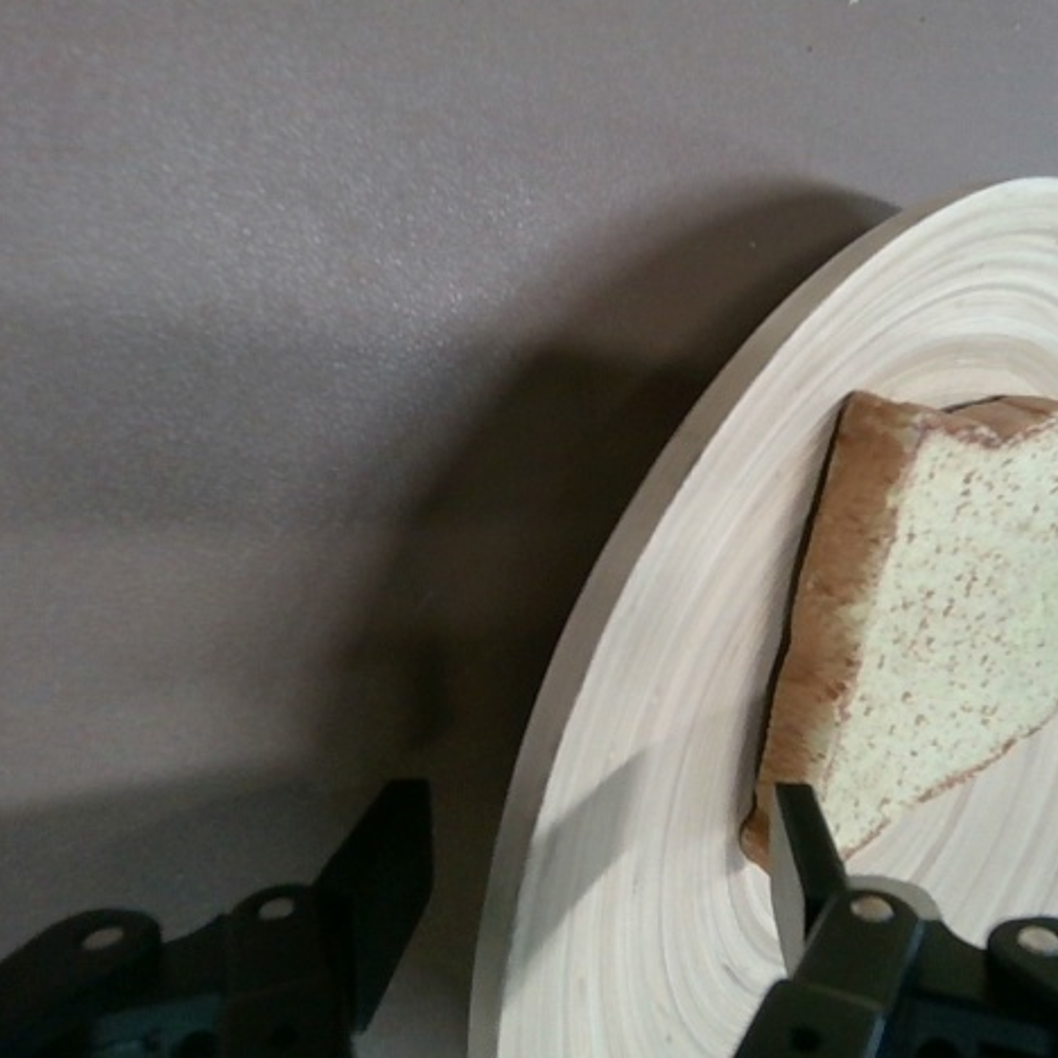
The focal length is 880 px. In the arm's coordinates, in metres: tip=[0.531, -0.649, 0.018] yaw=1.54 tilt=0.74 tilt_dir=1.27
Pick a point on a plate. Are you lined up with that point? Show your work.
Plate: at (629, 939)
Going straight down, the gripper lands at: (598, 856)
Offset right in the picture ≈ 0.005 m
Offset up in the picture ≈ -0.020 m
Picture right, in the arm's axes = (cos(yaw), sin(yaw)) = (cos(1.54), sin(1.54)) = (0.031, 1.000)
Picture up, in the arm's axes = (-sin(yaw), cos(yaw)) = (-1.000, 0.031)
Move = offset right × picture right + offset up × picture up = 0.005 × (0.031, 1.000) + (-0.020) × (-1.000, 0.031) = (0.020, 0.004) m
New position = tip + move = (0.531, -0.649) + (0.020, 0.004) = (0.551, -0.645) m
Length of the move = √(0.020² + 0.004²) = 0.02040 m
Lined up (within 0.02 m)? 0.02040 ≥ 0.02, so no
